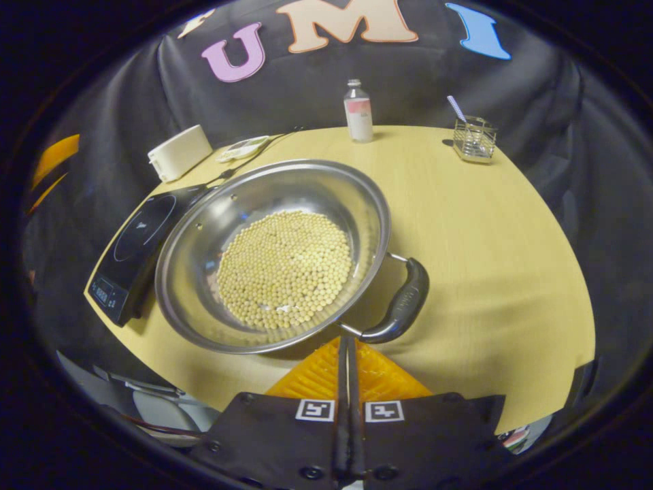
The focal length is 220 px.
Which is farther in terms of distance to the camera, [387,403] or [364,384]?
[364,384]

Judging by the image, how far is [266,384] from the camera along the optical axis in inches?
6.77

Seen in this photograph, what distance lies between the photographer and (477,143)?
32.6cm

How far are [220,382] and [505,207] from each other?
49.0 centimetres

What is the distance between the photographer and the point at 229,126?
2.257 ft

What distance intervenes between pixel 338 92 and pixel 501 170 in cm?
53.2

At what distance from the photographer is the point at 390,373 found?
9.2cm

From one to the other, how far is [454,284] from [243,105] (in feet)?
2.855

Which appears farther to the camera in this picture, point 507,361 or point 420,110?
point 420,110

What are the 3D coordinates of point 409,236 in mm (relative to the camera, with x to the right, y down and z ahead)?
(107, -13, 270)

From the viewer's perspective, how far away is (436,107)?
0.486 m

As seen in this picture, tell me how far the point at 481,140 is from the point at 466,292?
36.6 cm

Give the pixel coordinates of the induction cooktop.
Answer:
(135, 255)

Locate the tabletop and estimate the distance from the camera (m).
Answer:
[492, 224], 0.252 m

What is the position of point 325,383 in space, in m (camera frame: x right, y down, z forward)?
(-0.003, 0.076, 0.087)

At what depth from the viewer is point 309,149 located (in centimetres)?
52.3

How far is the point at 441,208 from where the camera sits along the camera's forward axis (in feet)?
0.962

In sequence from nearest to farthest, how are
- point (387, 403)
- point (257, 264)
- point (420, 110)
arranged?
point (387, 403) < point (257, 264) < point (420, 110)

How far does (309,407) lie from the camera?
0.200 feet
